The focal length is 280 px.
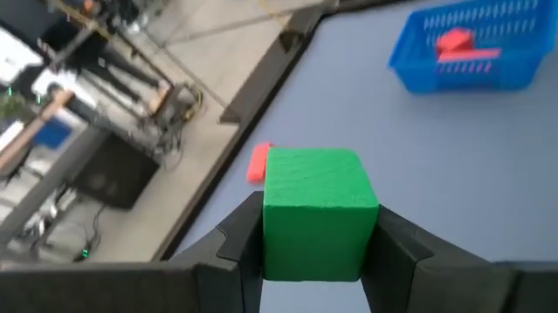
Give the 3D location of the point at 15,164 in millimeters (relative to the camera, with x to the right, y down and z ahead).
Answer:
(-2086, 62, 2231)

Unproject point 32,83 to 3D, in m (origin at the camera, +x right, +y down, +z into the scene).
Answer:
(-2.049, -0.610, 2.351)

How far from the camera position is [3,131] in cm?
207.1

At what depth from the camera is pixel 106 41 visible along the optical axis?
2.507 m

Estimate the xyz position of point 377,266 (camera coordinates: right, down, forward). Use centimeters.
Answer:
(2.7, 3.0, 7.7)

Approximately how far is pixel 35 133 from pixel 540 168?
2.831 m

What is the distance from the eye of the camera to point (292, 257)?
0.084 m

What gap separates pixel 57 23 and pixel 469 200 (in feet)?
9.789

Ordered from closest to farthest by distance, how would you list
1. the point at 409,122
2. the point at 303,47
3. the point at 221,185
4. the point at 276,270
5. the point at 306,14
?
the point at 276,270, the point at 409,122, the point at 221,185, the point at 303,47, the point at 306,14

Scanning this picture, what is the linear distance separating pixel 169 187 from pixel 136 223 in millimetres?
361

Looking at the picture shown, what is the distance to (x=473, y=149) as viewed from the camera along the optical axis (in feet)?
0.988

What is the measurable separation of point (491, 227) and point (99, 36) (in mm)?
3038

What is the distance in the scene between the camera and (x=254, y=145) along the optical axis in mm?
505

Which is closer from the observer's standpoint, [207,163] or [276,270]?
[276,270]

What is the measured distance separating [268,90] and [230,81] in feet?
7.581

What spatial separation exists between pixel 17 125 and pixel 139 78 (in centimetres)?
101.0

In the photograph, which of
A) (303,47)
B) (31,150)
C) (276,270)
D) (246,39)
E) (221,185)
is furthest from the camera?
(246,39)

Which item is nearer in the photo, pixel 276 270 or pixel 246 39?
pixel 276 270

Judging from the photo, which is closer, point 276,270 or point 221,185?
point 276,270

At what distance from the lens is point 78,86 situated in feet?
8.686

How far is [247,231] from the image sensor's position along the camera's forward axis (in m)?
0.073

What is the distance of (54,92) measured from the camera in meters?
2.356

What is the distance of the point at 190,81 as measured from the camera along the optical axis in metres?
3.226
